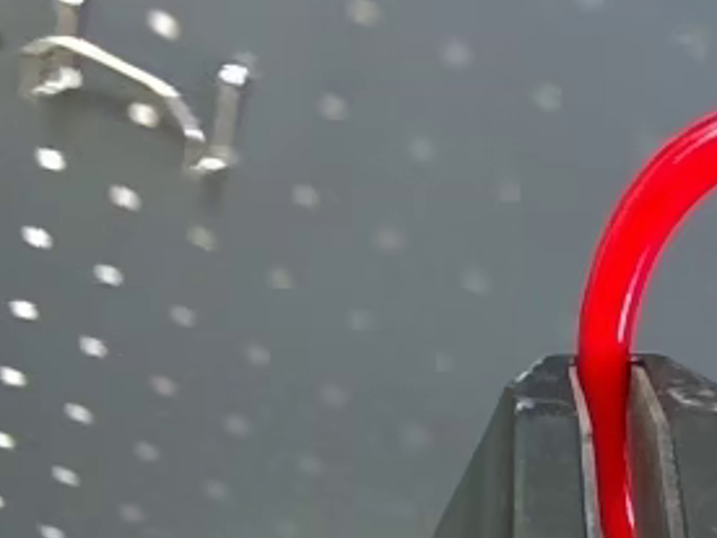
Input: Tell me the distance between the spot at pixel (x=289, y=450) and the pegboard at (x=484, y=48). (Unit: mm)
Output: approx 125 mm
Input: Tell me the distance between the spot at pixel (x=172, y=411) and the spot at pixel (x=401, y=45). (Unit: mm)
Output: approx 128 mm
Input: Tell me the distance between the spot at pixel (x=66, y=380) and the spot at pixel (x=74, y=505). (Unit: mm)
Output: approx 43 mm
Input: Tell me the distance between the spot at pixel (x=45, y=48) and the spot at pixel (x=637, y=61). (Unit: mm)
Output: approx 152 mm
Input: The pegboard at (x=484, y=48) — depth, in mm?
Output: Roughly 233 mm.
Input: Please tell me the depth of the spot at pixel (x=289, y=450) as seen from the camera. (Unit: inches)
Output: It's about 11.4 in away.
